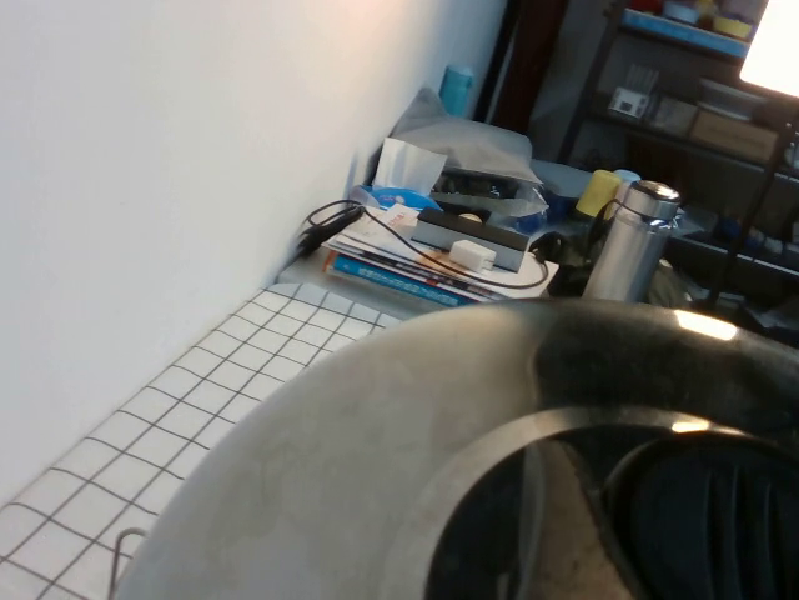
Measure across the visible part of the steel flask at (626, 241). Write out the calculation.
Real size ≈ 10.9 cm
Endpoints: (606, 234), (660, 253)
Size in the image = √((660 − 606)² + (253 − 234)²) = 57 px
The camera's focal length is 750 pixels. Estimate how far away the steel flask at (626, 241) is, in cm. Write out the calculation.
Distance = focal length × real size / size in the image = 750 × 10.9 / 57 = 143.4 cm
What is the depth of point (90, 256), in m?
0.665
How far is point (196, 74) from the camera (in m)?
0.751
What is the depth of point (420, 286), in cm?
129.5
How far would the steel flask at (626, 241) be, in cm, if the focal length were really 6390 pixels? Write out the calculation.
Distance = focal length × real size / size in the image = 6390 × 10.9 / 57 = 1221.9 cm
